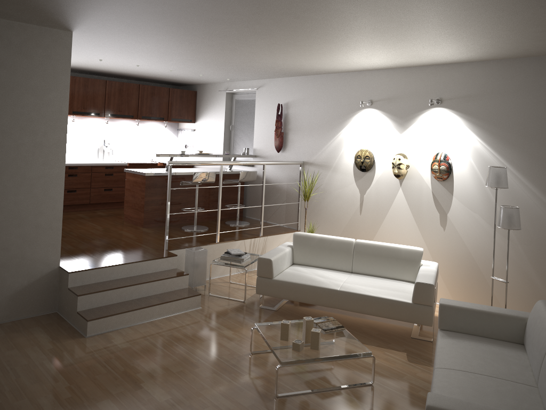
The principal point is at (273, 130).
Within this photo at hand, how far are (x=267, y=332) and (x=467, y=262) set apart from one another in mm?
2619

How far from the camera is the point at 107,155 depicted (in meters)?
8.46

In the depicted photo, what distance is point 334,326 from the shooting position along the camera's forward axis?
153 inches

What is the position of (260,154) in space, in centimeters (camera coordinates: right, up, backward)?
(-21, -41, -781)

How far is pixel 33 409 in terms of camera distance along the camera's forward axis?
3.04 metres

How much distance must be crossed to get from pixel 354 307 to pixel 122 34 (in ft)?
11.6

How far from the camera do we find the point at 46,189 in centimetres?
457

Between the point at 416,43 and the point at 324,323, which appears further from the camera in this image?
the point at 416,43

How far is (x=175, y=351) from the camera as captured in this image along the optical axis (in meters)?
3.94

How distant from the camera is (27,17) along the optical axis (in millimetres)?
4152

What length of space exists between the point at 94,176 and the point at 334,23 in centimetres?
562

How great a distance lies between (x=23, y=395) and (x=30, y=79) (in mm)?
2686

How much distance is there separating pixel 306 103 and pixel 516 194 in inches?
126

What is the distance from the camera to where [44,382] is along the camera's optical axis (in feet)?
11.0

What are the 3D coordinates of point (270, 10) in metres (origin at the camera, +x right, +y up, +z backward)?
(-0.02, 0.90, -3.55)

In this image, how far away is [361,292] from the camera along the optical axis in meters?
4.53

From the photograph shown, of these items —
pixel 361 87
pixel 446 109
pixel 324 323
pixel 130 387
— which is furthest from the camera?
pixel 361 87

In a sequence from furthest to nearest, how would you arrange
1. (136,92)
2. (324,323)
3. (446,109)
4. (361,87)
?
1. (136,92)
2. (361,87)
3. (446,109)
4. (324,323)

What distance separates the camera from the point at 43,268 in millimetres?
4573

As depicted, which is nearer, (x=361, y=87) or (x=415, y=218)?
(x=415, y=218)

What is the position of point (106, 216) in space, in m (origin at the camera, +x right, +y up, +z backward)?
(-2.65, -1.37, -7.43)

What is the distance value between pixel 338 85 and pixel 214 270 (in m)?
3.04

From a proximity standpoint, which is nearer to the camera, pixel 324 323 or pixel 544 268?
pixel 324 323
